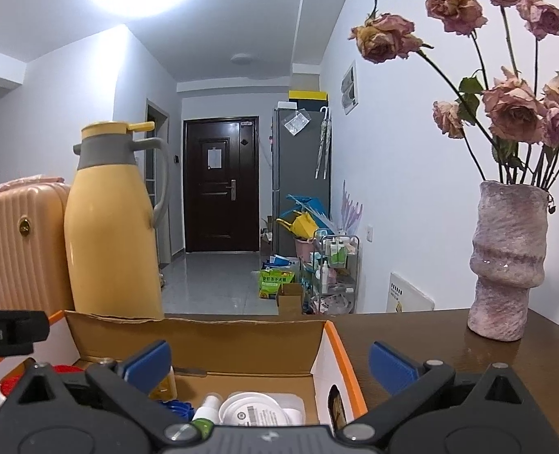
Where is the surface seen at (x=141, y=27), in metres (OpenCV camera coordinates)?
(-1.384, -2.142, 2.424)

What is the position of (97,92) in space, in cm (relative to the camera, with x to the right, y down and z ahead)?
(-168.1, -135.0, 230.0)

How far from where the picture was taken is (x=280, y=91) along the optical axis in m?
4.41

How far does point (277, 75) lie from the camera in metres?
4.18

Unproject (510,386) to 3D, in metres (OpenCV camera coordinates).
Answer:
(0.069, 0.043, 0.060)

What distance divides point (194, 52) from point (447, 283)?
3.72m

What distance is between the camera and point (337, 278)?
197.3 cm

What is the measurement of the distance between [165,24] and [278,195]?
2.21m

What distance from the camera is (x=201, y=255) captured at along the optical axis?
4565mm

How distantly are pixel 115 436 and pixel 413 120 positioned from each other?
1369mm

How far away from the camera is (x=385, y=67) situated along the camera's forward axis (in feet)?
4.54

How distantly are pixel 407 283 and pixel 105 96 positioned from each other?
9.317 ft

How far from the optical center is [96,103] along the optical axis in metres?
2.31

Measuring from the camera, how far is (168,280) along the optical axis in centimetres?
331.3

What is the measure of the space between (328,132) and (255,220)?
2.16 meters

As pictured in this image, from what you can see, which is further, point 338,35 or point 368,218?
point 338,35

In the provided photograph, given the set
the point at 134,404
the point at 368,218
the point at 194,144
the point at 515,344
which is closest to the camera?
the point at 134,404

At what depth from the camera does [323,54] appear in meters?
3.09

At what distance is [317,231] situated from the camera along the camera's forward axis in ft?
7.49

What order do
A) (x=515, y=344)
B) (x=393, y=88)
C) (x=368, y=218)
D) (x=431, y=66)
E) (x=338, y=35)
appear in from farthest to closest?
(x=338, y=35) > (x=368, y=218) > (x=393, y=88) > (x=431, y=66) > (x=515, y=344)

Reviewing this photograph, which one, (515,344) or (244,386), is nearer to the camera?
(244,386)

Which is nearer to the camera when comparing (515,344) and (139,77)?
(515,344)

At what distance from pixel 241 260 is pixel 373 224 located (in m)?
2.78
